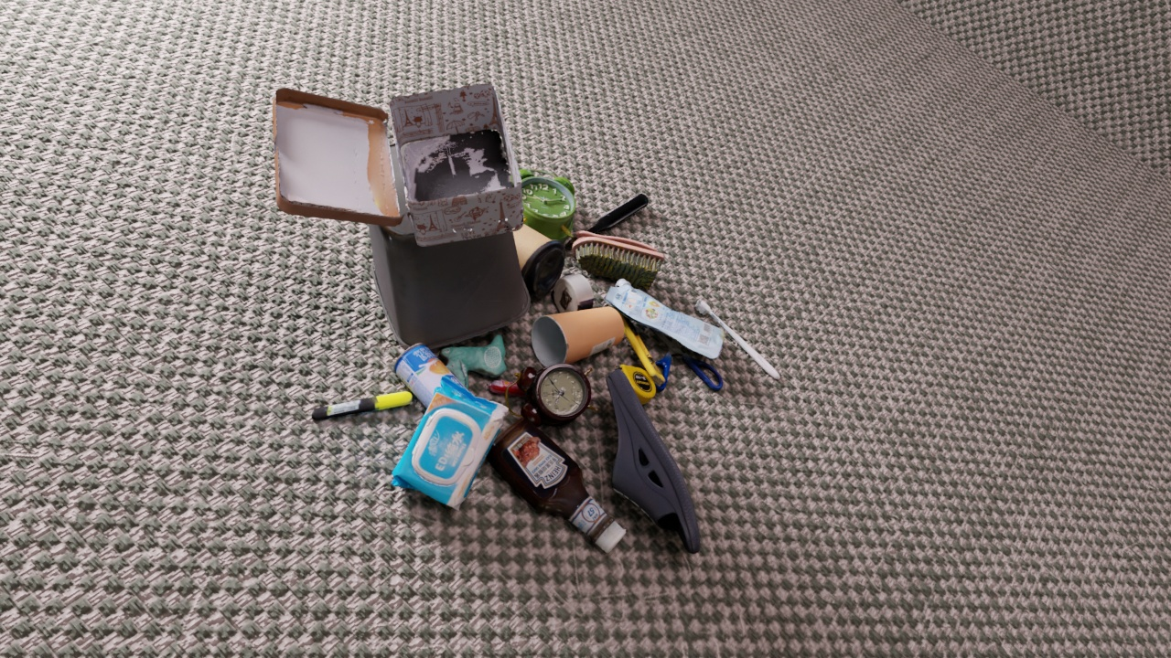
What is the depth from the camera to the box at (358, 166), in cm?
94.6
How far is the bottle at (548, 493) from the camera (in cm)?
103.9
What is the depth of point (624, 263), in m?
1.31
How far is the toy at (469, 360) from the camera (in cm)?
113.2
